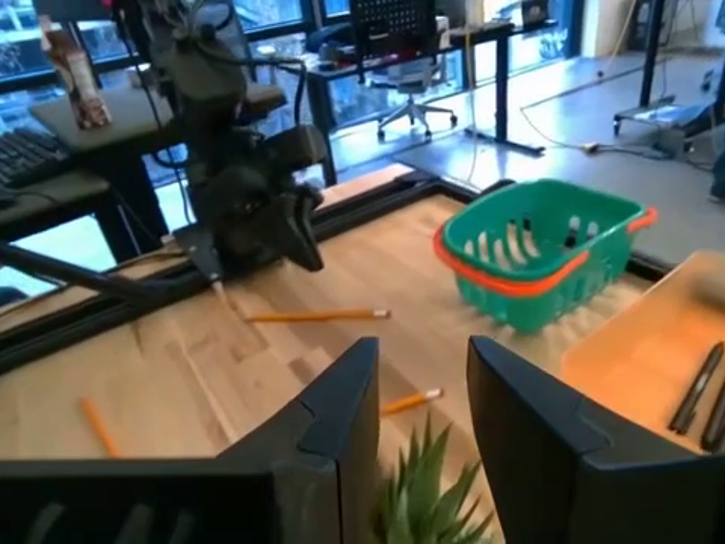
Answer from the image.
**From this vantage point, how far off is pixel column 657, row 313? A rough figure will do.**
487 mm

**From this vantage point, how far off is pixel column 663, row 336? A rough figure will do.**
499 mm

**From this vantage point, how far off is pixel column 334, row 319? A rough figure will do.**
608 mm

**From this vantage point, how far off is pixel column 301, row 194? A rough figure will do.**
493 mm

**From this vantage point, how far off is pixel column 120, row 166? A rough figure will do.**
1027 mm

